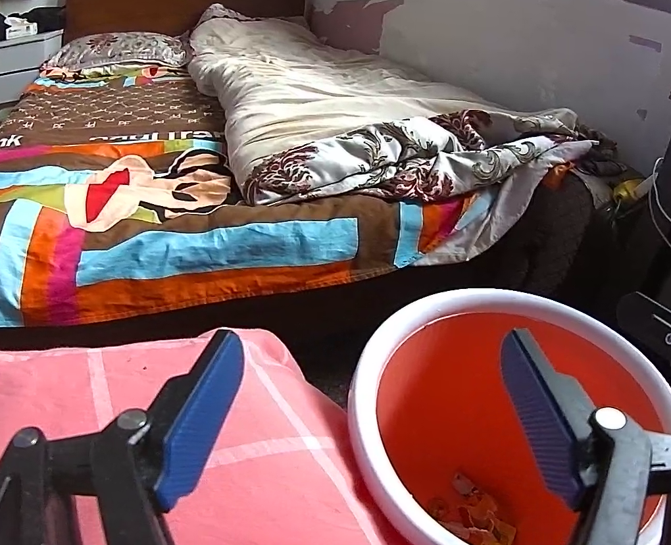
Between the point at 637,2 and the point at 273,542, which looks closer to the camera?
the point at 273,542

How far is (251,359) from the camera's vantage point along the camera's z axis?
266 millimetres

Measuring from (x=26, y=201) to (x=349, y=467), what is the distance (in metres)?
0.505

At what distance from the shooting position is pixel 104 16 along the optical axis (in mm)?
1558

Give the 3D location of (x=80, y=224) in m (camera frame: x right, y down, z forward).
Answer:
(-0.346, -0.056, 0.465)

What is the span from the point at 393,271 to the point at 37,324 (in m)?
0.520

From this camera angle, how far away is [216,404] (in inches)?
3.88

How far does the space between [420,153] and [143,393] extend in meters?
0.577

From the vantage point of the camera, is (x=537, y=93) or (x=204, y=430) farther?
(x=537, y=93)

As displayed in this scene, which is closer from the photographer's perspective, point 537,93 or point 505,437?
point 505,437

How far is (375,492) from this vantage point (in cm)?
19.4

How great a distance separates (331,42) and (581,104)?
154.5 cm

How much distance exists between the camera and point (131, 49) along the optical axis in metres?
1.472

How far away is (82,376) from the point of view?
194 millimetres

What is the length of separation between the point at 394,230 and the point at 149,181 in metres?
0.438

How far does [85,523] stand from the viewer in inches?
4.97

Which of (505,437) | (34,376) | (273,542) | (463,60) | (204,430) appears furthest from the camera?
(463,60)

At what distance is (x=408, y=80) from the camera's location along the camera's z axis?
3.738ft

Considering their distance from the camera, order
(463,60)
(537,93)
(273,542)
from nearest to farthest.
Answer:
(273,542), (537,93), (463,60)

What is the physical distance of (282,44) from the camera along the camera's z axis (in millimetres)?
1743

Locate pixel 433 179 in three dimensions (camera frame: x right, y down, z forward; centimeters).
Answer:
(15.7, -15.0, 62.8)

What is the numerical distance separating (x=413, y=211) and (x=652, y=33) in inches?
31.49

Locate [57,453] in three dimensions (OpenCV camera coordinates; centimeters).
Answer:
(-6.3, 4.2, 6.8)
